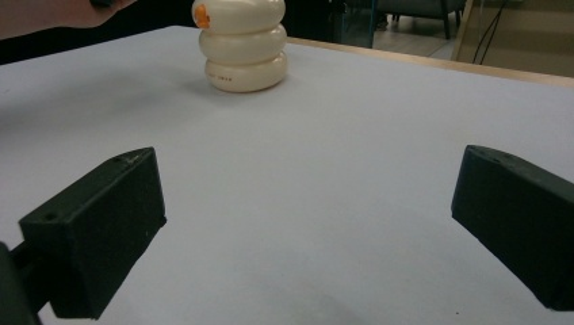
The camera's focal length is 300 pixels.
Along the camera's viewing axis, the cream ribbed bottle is 0.31 meters out.
